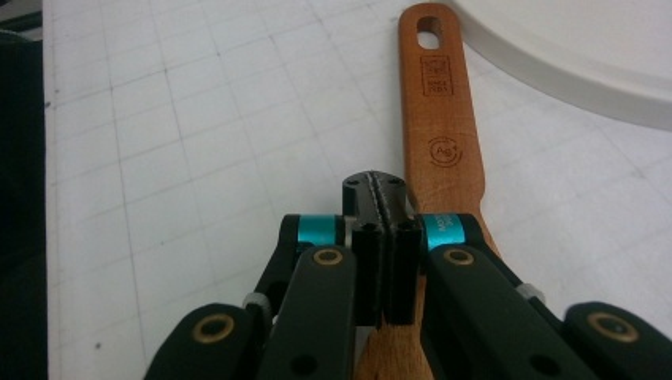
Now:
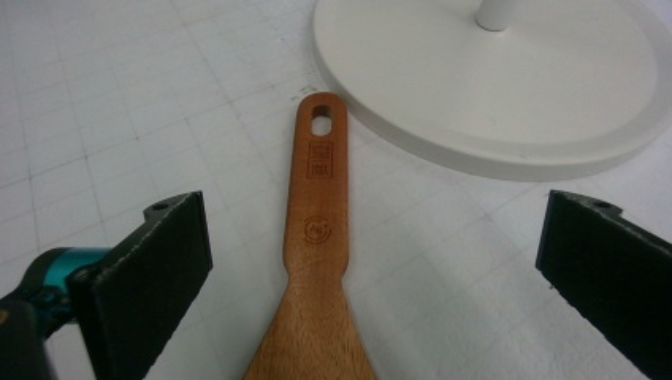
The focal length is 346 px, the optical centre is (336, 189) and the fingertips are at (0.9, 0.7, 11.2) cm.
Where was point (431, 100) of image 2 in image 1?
[568, 20]
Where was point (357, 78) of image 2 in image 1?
out of view
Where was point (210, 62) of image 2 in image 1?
out of view
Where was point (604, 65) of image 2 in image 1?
out of view
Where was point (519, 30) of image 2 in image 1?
out of view
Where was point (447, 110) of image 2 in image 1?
[589, 33]
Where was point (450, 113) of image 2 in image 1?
[594, 37]
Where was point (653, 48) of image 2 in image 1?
out of view
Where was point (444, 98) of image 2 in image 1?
[585, 19]
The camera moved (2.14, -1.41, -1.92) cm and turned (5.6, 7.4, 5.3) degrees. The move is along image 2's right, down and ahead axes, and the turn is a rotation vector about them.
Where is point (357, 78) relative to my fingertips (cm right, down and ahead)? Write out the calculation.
Same point in image 1: out of view, so can't triangulate
Depth: about 17.5 cm
Right of the camera = (x - centre x) * depth / focal length = (357 - 336) * 17.5 / 346 = 1.1 cm
Down from the camera = (y - centre y) * depth / focal length = (78 - 189) * 17.5 / 346 = -5.6 cm
From the fingertips = (right, down, depth) - fingertips = (1.1, -5.6, 17.5) - (0.9, 0.7, 11.2) = (0.2, -6.3, 6.3) cm
Would closing now pinch that exact spot? no
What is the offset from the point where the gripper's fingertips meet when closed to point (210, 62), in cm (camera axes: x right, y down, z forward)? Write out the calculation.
Same point in image 1: out of view, so can't triangulate
Depth: about 19.7 cm
Right of the camera = (x - centre x) * depth / focal length = (210 - 336) * 19.7 / 346 = -7.2 cm
Down from the camera = (y - centre y) * depth / focal length = (62 - 189) * 19.7 / 346 = -7.2 cm
From the fingertips = (right, down, depth) - fingertips = (-7.2, -7.2, 19.7) - (0.9, 0.7, 11.2) = (-8.1, -7.9, 8.5) cm
Would closing now pinch that exact spot? no
